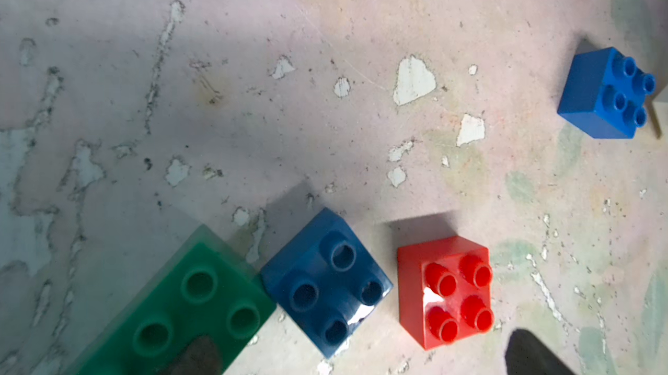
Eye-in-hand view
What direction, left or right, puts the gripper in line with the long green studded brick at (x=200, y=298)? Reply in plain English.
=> That's left.
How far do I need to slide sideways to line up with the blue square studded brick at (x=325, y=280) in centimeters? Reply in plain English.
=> For the blue square studded brick at (x=325, y=280): 1.2 cm left.
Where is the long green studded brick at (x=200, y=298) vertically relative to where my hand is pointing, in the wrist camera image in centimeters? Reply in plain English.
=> Approximately 0.9 cm up.
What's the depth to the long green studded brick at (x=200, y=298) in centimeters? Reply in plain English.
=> Roughly 9.5 cm from the viewpoint.
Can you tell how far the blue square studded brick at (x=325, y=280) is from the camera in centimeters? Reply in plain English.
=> I'd say 11.4 cm.
